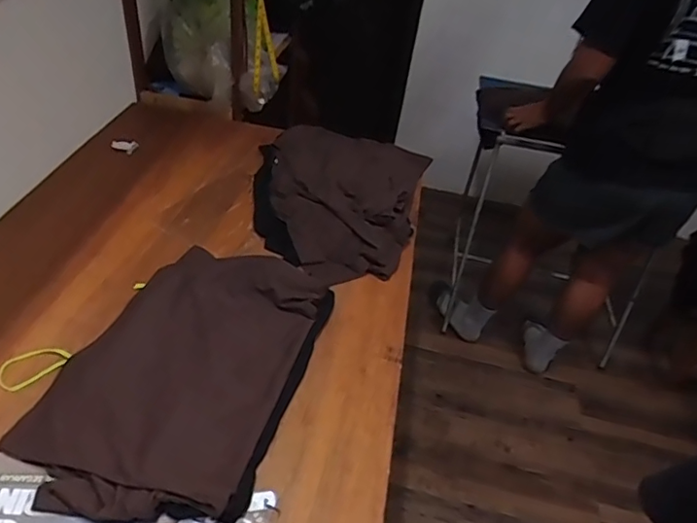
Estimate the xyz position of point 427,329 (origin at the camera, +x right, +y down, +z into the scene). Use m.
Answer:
(0.314, 0.272, 2.231)

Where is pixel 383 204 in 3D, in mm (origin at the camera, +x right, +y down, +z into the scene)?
(77, -128, 1239)

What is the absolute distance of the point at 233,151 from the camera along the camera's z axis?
151.2 centimetres

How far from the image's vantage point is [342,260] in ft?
3.915

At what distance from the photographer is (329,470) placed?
835mm

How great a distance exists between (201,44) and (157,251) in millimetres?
706

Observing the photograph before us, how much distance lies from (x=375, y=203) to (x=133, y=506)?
30.31 inches

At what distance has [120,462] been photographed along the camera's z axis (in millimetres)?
745

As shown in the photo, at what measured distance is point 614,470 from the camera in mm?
1880

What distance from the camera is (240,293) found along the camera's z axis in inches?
40.19

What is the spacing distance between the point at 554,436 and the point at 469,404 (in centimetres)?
30.3

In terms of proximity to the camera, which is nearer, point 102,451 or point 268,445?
point 102,451

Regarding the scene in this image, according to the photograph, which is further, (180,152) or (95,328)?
(180,152)

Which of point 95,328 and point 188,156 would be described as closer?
point 95,328

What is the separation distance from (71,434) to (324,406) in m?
0.390

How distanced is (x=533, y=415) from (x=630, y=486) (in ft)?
1.138

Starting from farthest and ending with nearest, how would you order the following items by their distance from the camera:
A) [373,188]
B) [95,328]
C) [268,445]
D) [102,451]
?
[373,188], [95,328], [268,445], [102,451]

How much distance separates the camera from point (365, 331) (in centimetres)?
106.7

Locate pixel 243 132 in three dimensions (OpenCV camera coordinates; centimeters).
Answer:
(-30.2, -36.9, 154.6)

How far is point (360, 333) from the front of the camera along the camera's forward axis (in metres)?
1.060

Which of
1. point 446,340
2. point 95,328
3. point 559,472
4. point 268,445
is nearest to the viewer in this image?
point 268,445

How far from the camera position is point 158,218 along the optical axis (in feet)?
4.008

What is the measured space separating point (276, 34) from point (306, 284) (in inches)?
53.81
